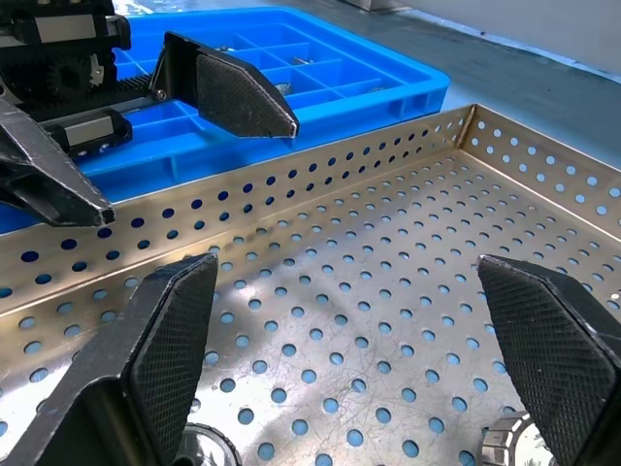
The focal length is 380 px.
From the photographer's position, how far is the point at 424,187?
0.901 feet

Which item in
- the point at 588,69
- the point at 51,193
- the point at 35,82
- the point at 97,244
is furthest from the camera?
the point at 588,69

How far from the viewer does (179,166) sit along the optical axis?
0.182 metres

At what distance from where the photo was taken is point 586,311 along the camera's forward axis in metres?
0.069

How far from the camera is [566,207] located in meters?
0.269

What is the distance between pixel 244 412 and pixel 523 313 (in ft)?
0.360

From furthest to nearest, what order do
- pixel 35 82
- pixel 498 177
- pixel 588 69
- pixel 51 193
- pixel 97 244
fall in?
pixel 588 69 > pixel 498 177 > pixel 97 244 > pixel 35 82 > pixel 51 193

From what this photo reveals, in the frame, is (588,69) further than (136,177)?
Yes

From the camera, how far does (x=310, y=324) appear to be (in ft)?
0.590

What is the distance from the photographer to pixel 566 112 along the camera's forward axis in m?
0.397

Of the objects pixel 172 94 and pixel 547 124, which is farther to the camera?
pixel 547 124

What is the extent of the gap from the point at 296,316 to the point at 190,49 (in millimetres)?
124

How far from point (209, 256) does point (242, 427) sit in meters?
0.080

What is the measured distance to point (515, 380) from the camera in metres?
0.084

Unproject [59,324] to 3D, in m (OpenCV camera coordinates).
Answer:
(-0.106, 0.039, 0.163)

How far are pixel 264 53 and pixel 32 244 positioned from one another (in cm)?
26.1

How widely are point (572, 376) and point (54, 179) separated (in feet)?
0.384

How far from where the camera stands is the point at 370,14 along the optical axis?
0.676m

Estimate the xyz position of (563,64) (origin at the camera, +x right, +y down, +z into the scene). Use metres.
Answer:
(0.360, -0.240, 0.523)

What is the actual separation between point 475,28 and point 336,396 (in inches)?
25.28

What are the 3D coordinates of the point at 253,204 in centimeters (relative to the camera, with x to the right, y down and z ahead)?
(-3.0, -1.8, 22.0)

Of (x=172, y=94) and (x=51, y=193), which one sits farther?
(x=172, y=94)

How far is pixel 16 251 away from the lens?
0.503 ft
